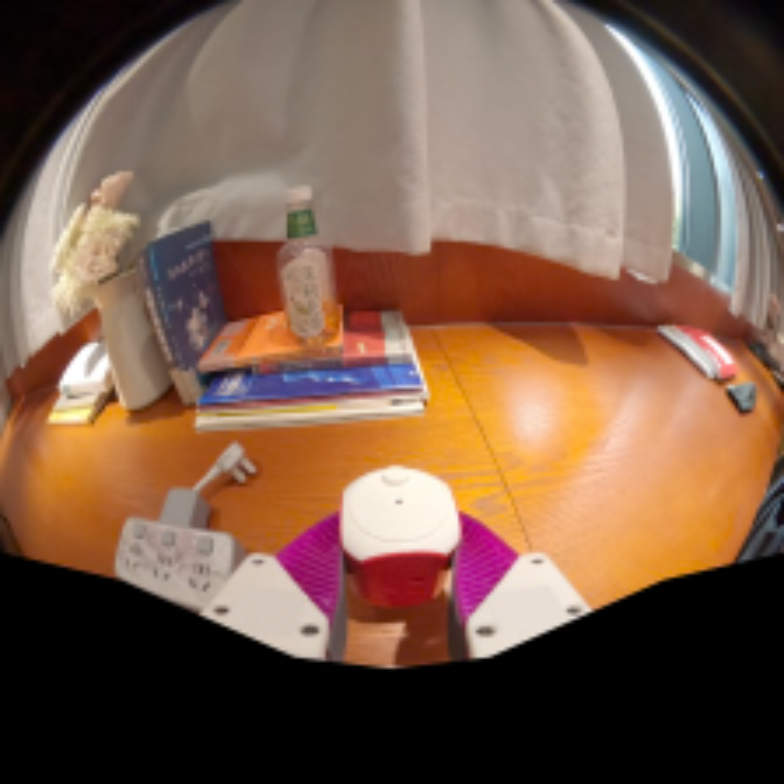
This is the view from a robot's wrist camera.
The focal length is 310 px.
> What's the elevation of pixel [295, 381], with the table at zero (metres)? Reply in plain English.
It's 0.026 m up.
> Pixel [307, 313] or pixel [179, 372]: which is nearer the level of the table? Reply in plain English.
It's pixel [179, 372].
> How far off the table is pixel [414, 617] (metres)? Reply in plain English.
It's 0.000 m up.
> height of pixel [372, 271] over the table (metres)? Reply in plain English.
Its height is 0.107 m.
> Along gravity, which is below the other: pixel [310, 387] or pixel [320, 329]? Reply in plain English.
Pixel [310, 387] is lower.
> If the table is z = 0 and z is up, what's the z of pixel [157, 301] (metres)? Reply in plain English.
Its height is 0.163 m.
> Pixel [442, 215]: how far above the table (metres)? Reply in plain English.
It's 0.198 m up.
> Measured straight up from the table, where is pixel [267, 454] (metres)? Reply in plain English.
It's 0.000 m up.
